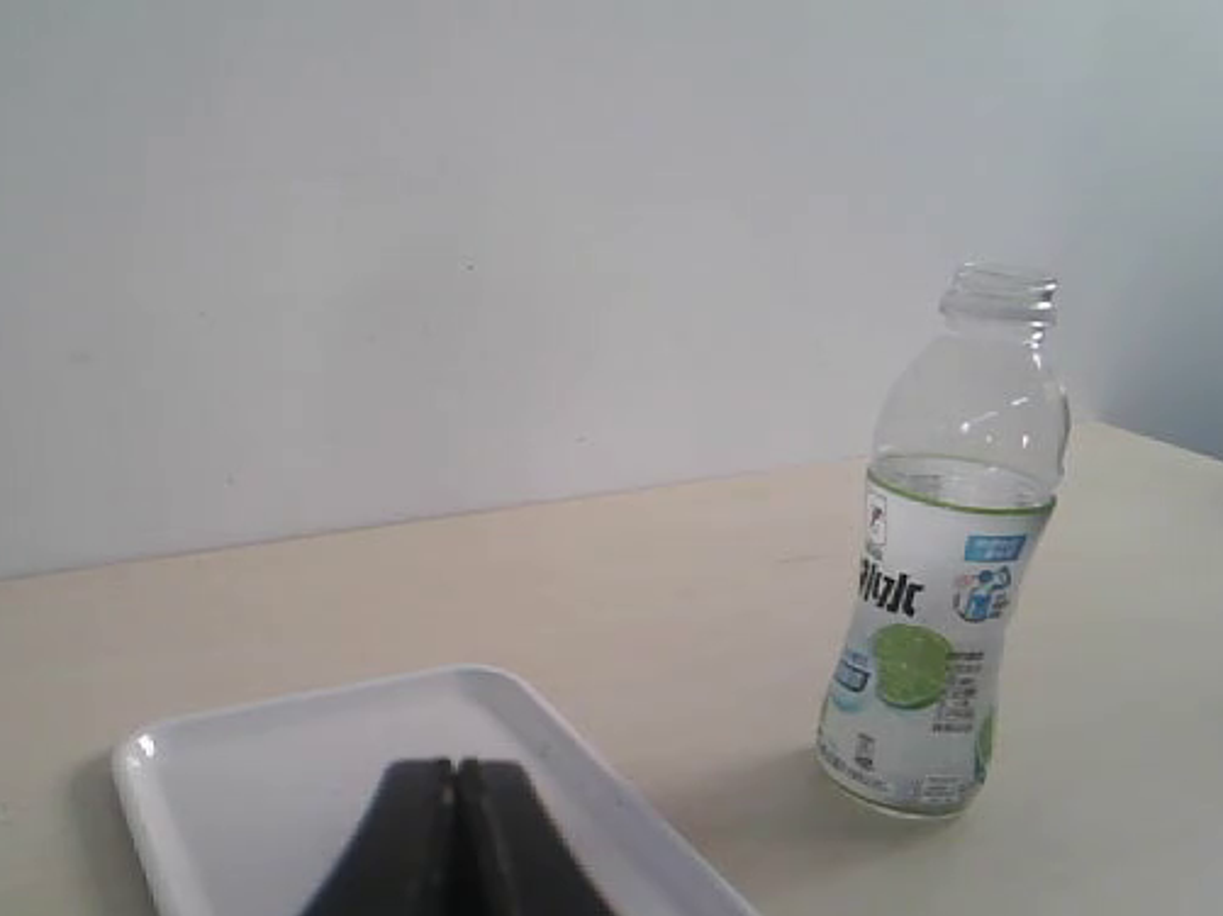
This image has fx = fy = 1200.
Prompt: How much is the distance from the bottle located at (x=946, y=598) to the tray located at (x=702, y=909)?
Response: Going straight from the bottle located at (x=946, y=598) to the tray located at (x=702, y=909) covers 0.154 m.

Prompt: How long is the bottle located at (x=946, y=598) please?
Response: The overall length of the bottle located at (x=946, y=598) works out to 0.221 m.

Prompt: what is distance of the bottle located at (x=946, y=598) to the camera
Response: From the look of it, the bottle located at (x=946, y=598) is 0.469 m from the camera.

